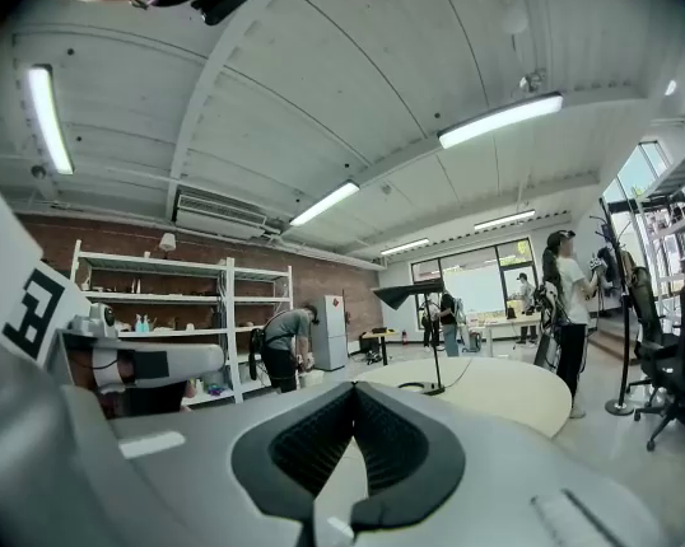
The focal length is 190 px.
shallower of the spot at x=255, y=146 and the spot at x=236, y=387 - The spot at x=255, y=146.
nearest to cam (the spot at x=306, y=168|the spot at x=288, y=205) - The spot at x=306, y=168.
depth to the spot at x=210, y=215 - 2.28 m.
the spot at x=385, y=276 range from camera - 5.65 m.
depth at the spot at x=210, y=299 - 2.07 m.
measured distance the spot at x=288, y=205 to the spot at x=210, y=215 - 1.07 m.
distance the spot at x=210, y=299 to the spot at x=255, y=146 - 1.75 m.
